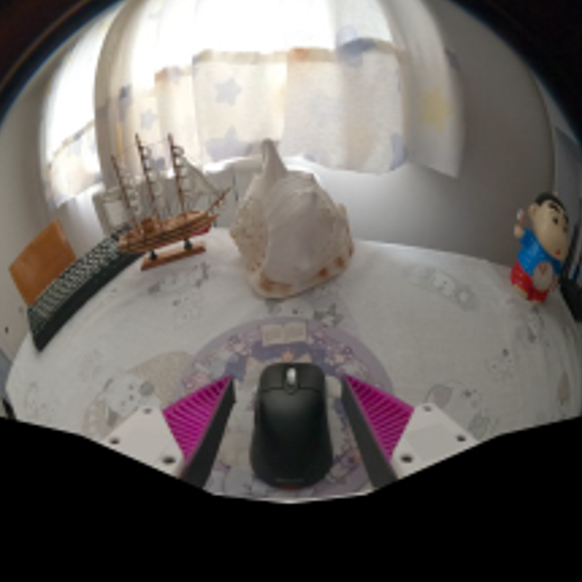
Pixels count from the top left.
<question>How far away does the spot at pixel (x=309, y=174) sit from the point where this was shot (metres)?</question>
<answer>I'd say 0.310 metres.</answer>
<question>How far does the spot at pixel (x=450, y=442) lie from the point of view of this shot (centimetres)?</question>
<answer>About 6.2 centimetres from the camera.</answer>
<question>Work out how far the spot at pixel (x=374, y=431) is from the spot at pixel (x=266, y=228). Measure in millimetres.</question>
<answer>roughly 256 millimetres</answer>
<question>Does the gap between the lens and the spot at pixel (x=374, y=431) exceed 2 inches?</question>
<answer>yes</answer>
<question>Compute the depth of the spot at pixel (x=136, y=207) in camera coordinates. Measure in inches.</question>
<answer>I'd estimate 12.2 inches.</answer>
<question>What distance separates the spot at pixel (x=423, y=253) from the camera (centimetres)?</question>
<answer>About 39.4 centimetres from the camera.</answer>
